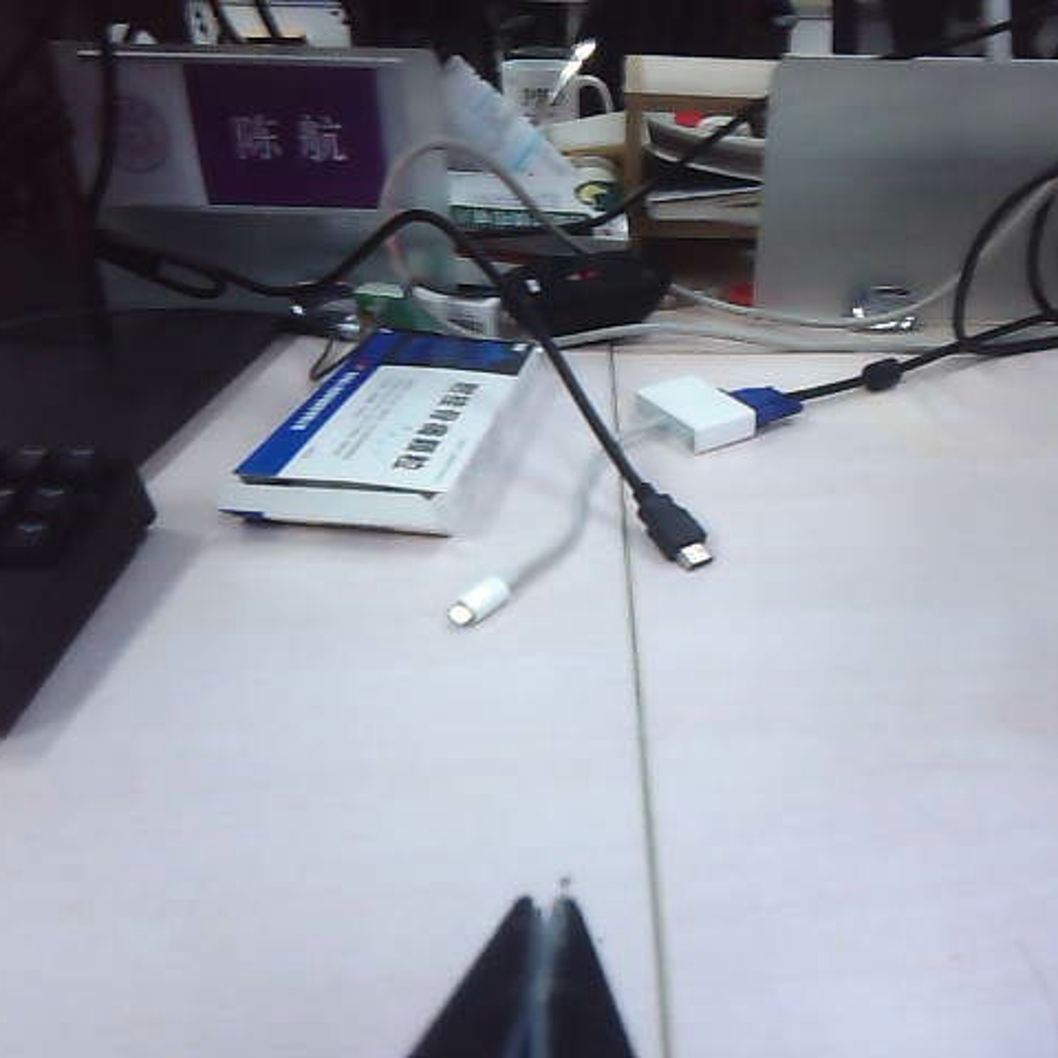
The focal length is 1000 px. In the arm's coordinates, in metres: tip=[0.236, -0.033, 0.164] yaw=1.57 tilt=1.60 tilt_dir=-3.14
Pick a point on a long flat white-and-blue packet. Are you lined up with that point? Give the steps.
Long flat white-and-blue packet: pixel (384, 430)
Going straight down, the gripper lands: below the picture
Offset right in the picture ≈ -0.116 m
Offset up in the picture ≈ 0.366 m
Picture right, in the arm's axes = (cos(yaw), sin(yaw)) = (cos(1.57), sin(1.57)) = (0.001, 1.000)
Picture up, in the arm's axes = (-sin(yaw), cos(yaw)) = (-1.000, 0.001)
Move = offset right × picture right + offset up × picture up = -0.116 × (0.001, 1.000) + 0.366 × (-1.000, 0.001) = (-0.366, -0.116) m
Target = tip + move = (0.236, -0.033) + (-0.366, -0.116) = (-0.130, -0.149) m
Length of the move = √((-0.366)² + (-0.116)²) = 0.384 m
Lined up (within 0.02 m)? 0.384 ≥ 0.02, so no
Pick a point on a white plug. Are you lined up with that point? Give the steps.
White plug: pixel (474, 598)
Going straight down, the gripper lands: below the picture
Offset right in the picture ≈ -0.059 m
Offset up in the picture ≈ 0.259 m
Picture right, in the arm's axes = (cos(yaw), sin(yaw)) = (cos(1.57), sin(1.57)) = (0.001, 1.000)
Picture up, in the arm's axes = (-sin(yaw), cos(yaw)) = (-1.000, 0.001)
Move = offset right × picture right + offset up × picture up = -0.059 × (0.001, 1.000) + 0.259 × (-1.000, 0.001) = (-0.259, -0.059) m
Target = tip + move = (0.236, -0.033) + (-0.259, -0.059) = (-0.023, -0.092) m
Length of the move = √((-0.259)² + (-0.059)²) = 0.266 m
Lined up (within 0.02 m)? 0.266 ≥ 0.02, so no
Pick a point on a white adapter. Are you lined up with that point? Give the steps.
White adapter: pixel (695, 411)
Going straight down, the gripper lands: below the picture
Offset right in the picture ≈ 0.031 m
Offset up in the picture ≈ 0.420 m
Picture right, in the arm's axes = (cos(yaw), sin(yaw)) = (cos(1.57), sin(1.57)) = (0.001, 1.000)
Picture up, in the arm's axes = (-sin(yaw), cos(yaw)) = (-1.000, 0.001)
Move = offset right × picture right + offset up × picture up = 0.031 × (0.001, 1.000) + 0.420 × (-1.000, 0.001) = (-0.420, 0.031) m
Target = tip + move = (0.236, -0.033) + (-0.420, 0.031) = (-0.184, -0.002) m
Length of the move = √((-0.420)² + 0.031²) = 0.421 m
Lined up (within 0.02 m)? 0.421 ≥ 0.02, so no
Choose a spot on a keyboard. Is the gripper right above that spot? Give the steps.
Keyboard: pixel (7, 574)
Going straight down, the gripper lands: below the picture
Offset right in the picture ≈ -0.212 m
Offset up in the picture ≈ 0.230 m
Picture right, in the arm's axes = (cos(yaw), sin(yaw)) = (cos(1.57), sin(1.57)) = (0.001, 1.000)
Picture up, in the arm's axes = (-sin(yaw), cos(yaw)) = (-1.000, 0.001)
Move = offset right × picture right + offset up × picture up = -0.212 × (0.001, 1.000) + 0.230 × (-1.000, 0.001) = (-0.230, -0.212) m
Target = tip + move = (0.236, -0.033) + (-0.230, -0.212) = (0.006, -0.245) m
Length of the move = √((-0.230)² + (-0.212)²) = 0.313 m
Lined up (within 0.02 m)? 0.313 ≥ 0.02, so no
